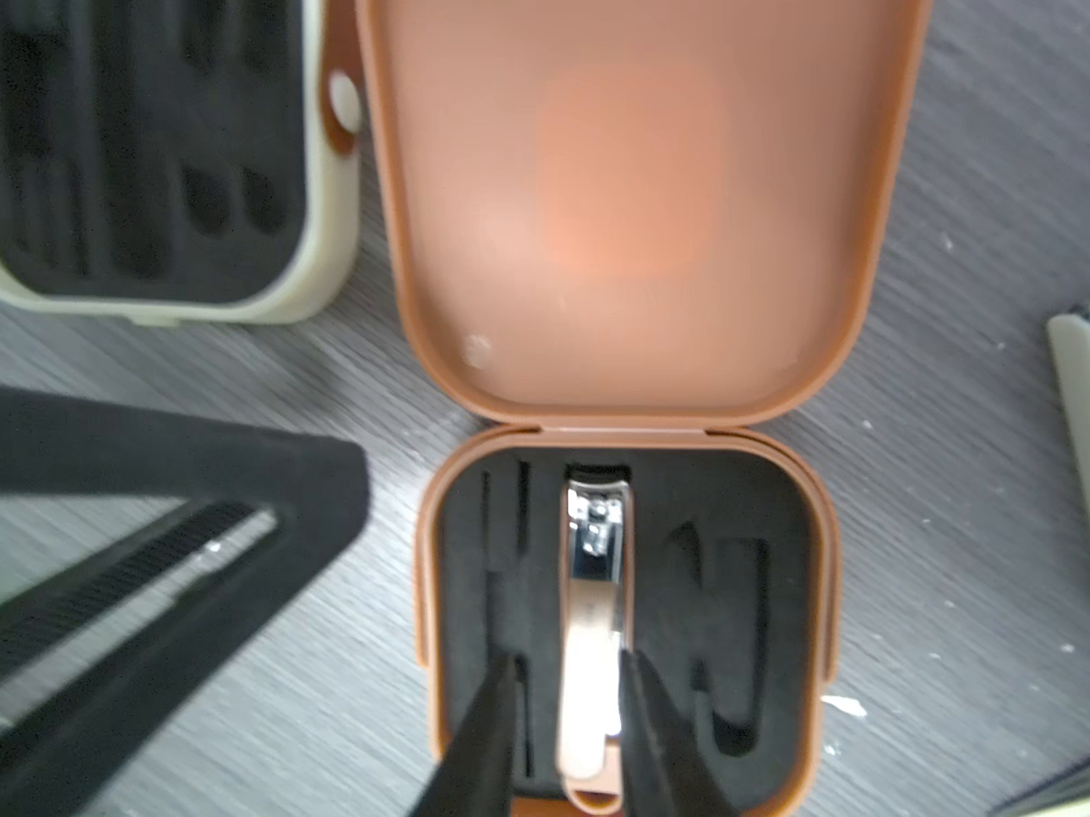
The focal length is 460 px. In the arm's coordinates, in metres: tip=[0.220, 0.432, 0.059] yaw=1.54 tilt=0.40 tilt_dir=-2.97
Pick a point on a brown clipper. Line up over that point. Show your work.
Brown clipper: pixel (594, 601)
Spot straight below the gripper: (595, 622)
Error right in the picture ≈ 0.000 m
Error up in the picture ≈ 0.005 m
Picture right, in the arm's axes = (cos(yaw), sin(yaw)) = (cos(1.54), sin(1.54)) = (0.031, 1.000)
Picture up, in the arm's axes = (-sin(yaw), cos(yaw)) = (-1.000, 0.031)
Move = error right * picture right + error up * picture up = 0.000 * (0.031, 1.000) + 0.005 * (-1.000, 0.031) = (-0.005, 0.000) m
New position = tip + move = (0.220, 0.432) + (-0.005, 0.000) = (0.215, 0.432) m
Distance to move = sqrt((-0.005)^2 + 0.000^2) = 0.005 m
Already lined up (within 0.02 m)? 0.005 < 0.02, so yes
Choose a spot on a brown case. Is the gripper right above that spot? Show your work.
Brown case: pixel (821, 566)
Spot straight below the gripper: (595, 622)
Error right in the picture ≈ 0.055 m
Error up in the picture ≈ 0.015 m
Picture right, in the arm's axes = (cos(yaw), sin(yaw)) = (cos(1.54), sin(1.54)) = (0.031, 1.000)
Picture up, in the arm's axes = (-sin(yaw), cos(yaw)) = (-1.000, 0.031)
Move = error right * picture right + error up * picture up = 0.055 * (0.031, 1.000) + 0.015 * (-1.000, 0.031) = (-0.013, 0.055) m
New position = tip + move = (0.220, 0.432) + (-0.013, 0.055) = (0.207, 0.487) m
Distance to move = sqrt((-0.013)^2 + 0.055^2) = 0.057 m
Lined up (within 0.02 m)? 0.057 >= 0.02, so no
